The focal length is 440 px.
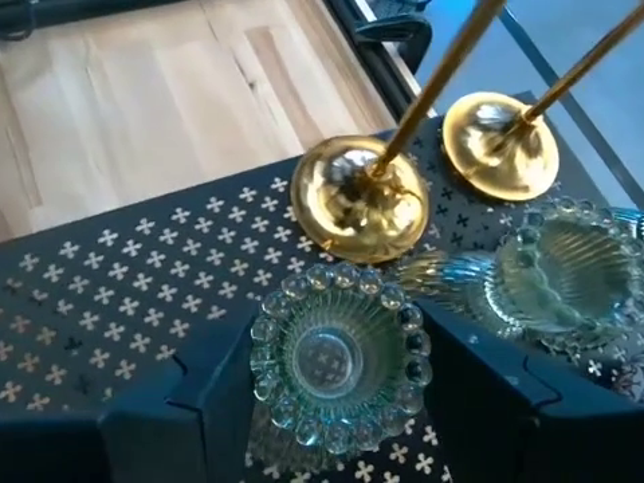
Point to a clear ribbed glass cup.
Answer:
[332, 352]

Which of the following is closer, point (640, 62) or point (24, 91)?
point (24, 91)

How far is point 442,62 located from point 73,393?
171 millimetres

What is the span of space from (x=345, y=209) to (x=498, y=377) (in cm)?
13.3

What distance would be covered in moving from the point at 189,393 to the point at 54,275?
14.4cm

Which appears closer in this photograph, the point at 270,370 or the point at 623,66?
the point at 270,370

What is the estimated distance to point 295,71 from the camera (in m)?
0.410

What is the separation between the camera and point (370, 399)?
0.088m

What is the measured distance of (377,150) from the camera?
21.2 cm

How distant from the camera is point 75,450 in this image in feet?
0.109

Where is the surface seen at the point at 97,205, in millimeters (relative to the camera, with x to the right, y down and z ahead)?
(-173, -27, 324)

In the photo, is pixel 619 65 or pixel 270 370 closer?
pixel 270 370

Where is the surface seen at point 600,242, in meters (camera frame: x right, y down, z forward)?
(0.077, 0.000, 0.123)

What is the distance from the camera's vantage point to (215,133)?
36.8cm

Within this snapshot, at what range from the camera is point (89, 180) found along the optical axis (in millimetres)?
330

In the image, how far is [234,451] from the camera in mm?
77

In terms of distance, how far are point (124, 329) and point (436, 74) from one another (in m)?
0.147

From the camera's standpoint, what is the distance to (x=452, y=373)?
0.082m
